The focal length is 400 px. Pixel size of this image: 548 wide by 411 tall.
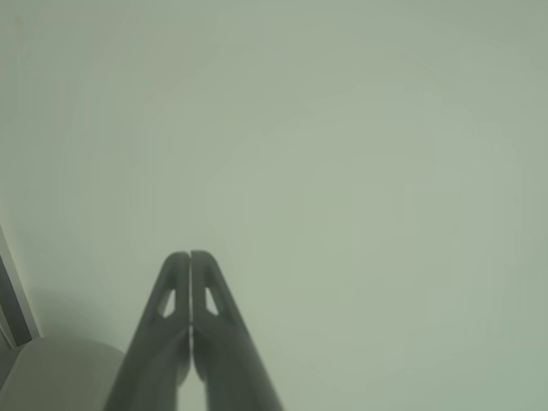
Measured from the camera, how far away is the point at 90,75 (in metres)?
0.632

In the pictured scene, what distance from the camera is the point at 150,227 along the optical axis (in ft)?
2.522

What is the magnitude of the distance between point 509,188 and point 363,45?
39.0cm

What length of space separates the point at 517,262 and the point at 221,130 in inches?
25.77

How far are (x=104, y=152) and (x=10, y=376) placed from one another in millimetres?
451

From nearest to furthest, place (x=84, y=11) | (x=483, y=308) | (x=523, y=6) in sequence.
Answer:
(x=84, y=11) → (x=523, y=6) → (x=483, y=308)

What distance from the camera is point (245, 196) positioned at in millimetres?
761

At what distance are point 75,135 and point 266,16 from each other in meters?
0.375

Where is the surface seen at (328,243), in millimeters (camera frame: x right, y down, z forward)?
(108, 76, 826)

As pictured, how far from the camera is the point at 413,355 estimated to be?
978 mm

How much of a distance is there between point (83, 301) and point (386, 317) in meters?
0.679

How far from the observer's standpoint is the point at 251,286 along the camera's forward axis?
0.856 metres

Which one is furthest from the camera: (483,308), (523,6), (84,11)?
(483,308)

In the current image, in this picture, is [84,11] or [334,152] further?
[334,152]

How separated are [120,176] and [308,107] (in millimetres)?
357

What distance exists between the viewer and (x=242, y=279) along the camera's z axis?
0.846 m

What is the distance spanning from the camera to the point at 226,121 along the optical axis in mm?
694

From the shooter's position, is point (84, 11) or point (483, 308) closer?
point (84, 11)

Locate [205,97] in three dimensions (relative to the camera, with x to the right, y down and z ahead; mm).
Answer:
(-112, -181, 672)

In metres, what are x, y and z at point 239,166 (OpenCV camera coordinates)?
(-0.061, -0.070, 0.734)

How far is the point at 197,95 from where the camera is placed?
0.669 meters

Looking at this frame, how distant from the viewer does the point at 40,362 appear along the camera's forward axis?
2.213 feet
